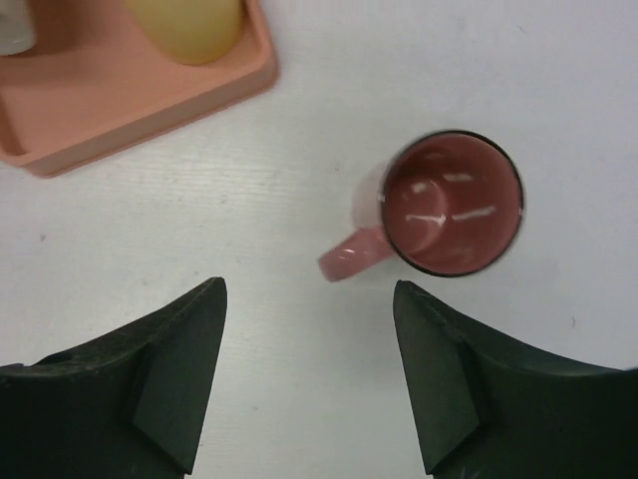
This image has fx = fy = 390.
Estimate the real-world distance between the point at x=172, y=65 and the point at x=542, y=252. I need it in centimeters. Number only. 35.7
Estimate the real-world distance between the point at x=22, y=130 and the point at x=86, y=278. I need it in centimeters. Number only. 12.9
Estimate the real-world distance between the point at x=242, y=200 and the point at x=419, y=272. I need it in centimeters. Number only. 16.6
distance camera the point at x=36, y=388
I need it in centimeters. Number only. 4.8
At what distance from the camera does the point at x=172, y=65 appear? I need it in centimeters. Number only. 31.5
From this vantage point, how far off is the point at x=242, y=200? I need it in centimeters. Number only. 33.5
